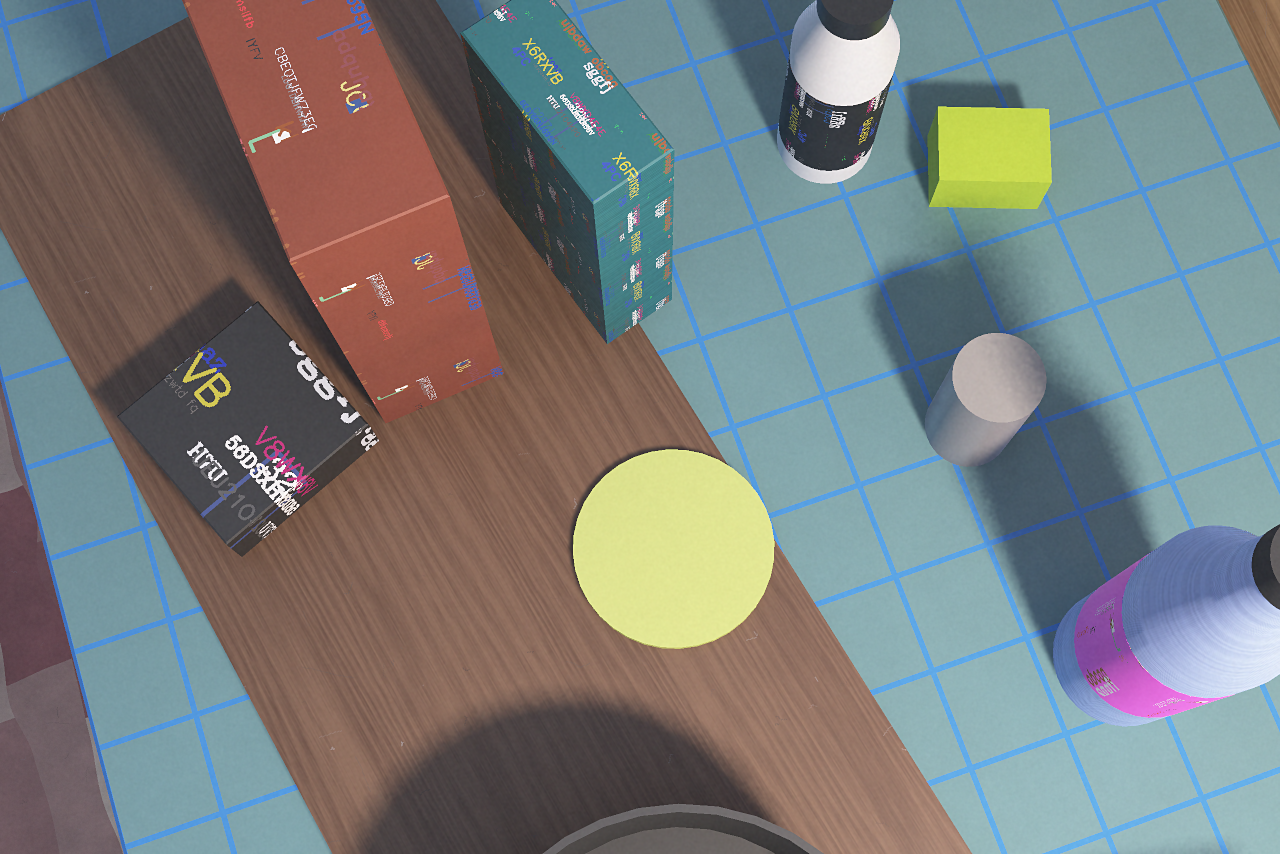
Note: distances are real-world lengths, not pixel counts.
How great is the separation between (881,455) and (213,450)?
29.6 centimetres

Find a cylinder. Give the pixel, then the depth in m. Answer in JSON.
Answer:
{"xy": [985, 399], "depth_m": 0.695}

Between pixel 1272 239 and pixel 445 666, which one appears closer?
pixel 445 666

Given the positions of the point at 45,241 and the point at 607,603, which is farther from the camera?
the point at 45,241

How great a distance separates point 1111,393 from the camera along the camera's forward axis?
0.77 m

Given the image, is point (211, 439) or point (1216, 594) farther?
point (211, 439)

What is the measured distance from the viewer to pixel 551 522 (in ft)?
2.49

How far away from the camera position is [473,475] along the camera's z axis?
76.5 cm

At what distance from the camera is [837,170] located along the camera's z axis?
2.586 feet

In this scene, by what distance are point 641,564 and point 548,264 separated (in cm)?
14.7

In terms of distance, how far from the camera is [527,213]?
75.1 centimetres

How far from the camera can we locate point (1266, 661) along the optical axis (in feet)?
1.92

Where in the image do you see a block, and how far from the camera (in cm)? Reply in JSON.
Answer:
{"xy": [989, 157], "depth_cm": 77.1}

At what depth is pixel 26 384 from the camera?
2.562ft

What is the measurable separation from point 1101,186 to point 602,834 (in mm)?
383

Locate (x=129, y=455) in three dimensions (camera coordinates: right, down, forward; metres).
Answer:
(-0.231, 0.013, 0.769)

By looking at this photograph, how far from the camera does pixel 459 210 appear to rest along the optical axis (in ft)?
2.62

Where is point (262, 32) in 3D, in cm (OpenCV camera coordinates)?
(-13.2, -13.8, 59.3)
